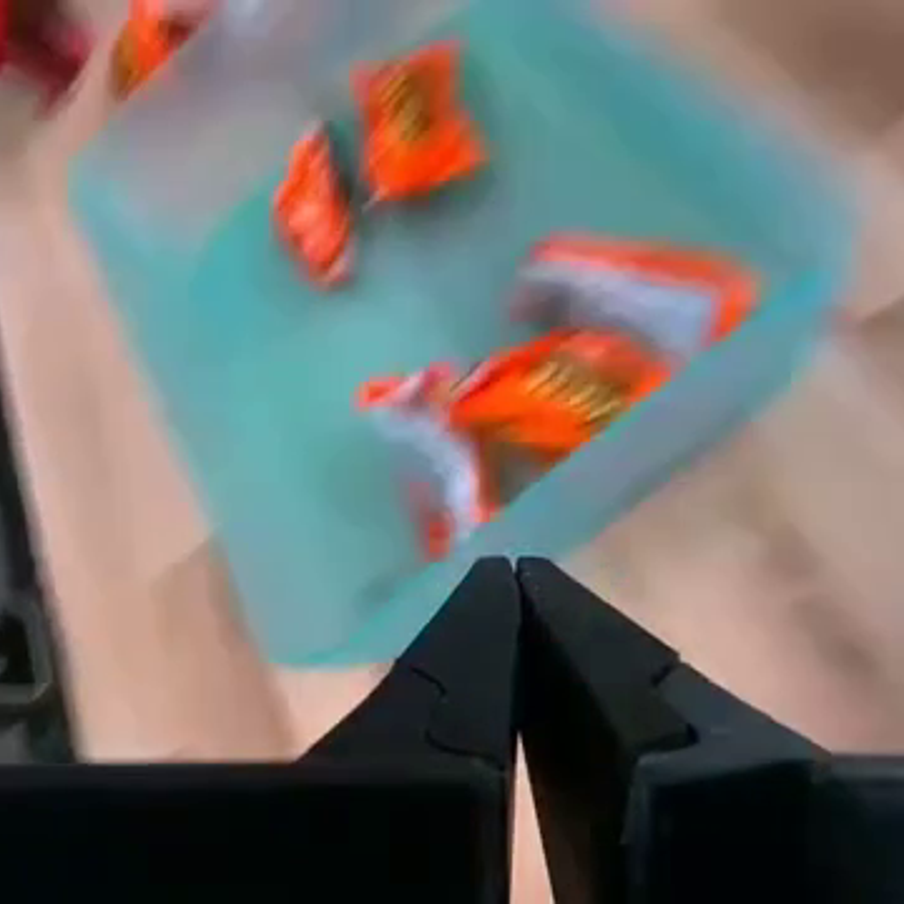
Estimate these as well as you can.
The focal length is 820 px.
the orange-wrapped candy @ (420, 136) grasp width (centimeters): 4
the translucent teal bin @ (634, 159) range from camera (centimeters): 29
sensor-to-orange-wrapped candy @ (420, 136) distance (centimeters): 32
